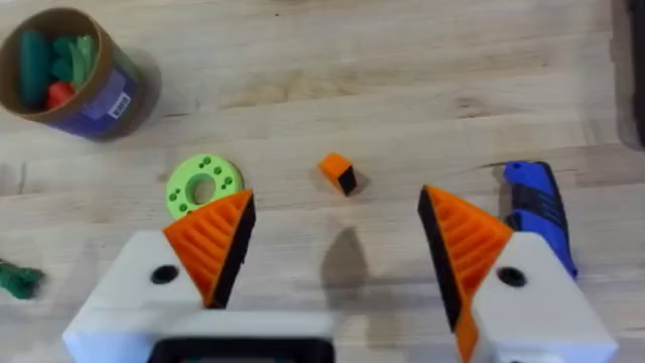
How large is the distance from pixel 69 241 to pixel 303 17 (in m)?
0.414

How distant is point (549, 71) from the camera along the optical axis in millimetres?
427

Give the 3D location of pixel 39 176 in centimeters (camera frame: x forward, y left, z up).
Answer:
(48.8, 38.1, -0.1)

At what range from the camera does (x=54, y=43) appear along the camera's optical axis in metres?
0.443

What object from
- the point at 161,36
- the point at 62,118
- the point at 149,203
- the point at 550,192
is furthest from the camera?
the point at 161,36

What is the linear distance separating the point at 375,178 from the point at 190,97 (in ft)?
0.874

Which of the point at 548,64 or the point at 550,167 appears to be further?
the point at 548,64

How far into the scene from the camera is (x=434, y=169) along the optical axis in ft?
1.365

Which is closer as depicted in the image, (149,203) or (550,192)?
(550,192)

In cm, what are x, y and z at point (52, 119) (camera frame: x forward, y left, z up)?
(40.2, 29.9, 6.2)

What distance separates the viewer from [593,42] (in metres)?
0.429

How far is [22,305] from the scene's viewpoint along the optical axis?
0.444m

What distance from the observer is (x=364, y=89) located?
45.4 cm

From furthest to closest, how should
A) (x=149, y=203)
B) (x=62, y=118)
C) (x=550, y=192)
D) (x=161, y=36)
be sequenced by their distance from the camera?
(x=161, y=36), (x=149, y=203), (x=62, y=118), (x=550, y=192)

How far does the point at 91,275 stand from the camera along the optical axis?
0.441 meters

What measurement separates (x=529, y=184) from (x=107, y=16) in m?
0.607

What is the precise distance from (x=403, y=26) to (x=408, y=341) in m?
0.371

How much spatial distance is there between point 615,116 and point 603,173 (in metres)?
0.068

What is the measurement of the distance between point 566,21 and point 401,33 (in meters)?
0.194

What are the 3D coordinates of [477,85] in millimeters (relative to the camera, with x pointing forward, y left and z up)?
(436, -178, 108)

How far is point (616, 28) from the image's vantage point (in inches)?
16.89

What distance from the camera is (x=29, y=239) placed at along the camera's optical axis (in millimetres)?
465
